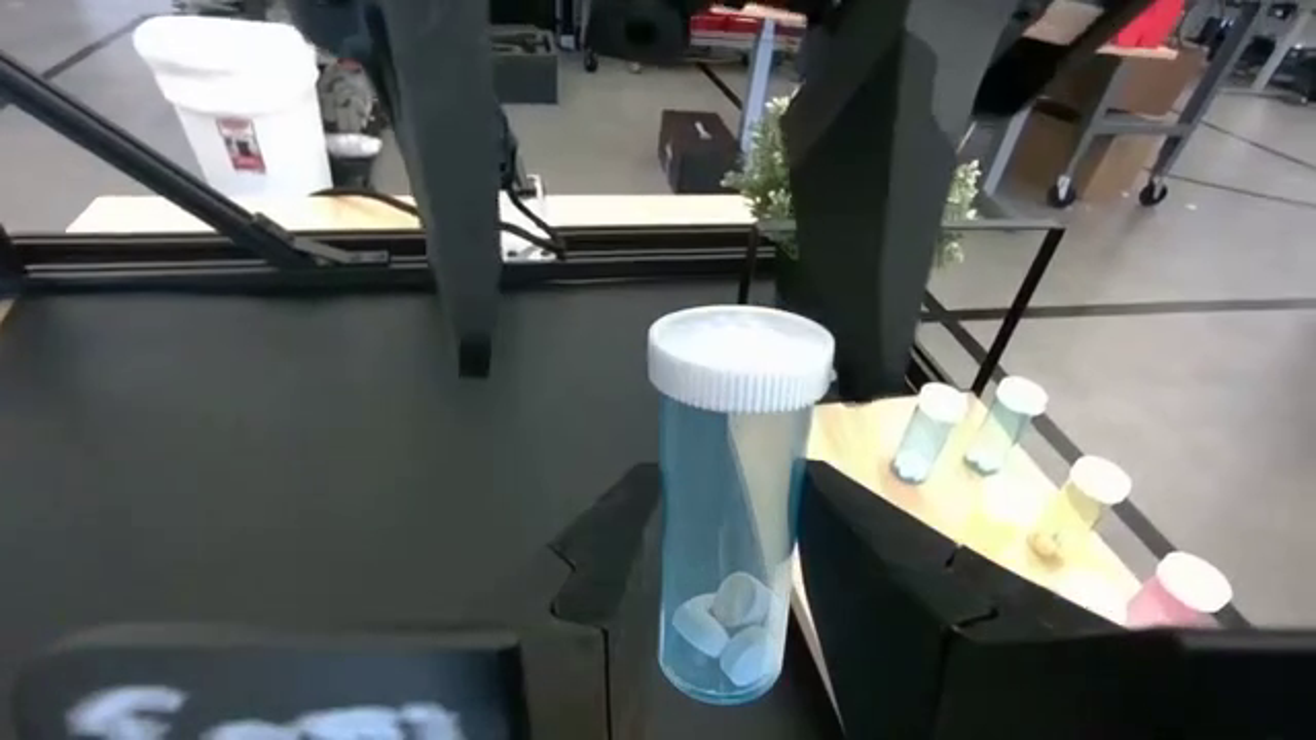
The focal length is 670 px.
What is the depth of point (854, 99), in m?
0.102
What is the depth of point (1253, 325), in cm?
241.0
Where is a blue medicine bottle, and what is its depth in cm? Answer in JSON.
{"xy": [730, 516], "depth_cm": 9.8}
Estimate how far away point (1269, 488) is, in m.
1.750
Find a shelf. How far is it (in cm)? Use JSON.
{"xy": [979, 512], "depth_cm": 39.1}
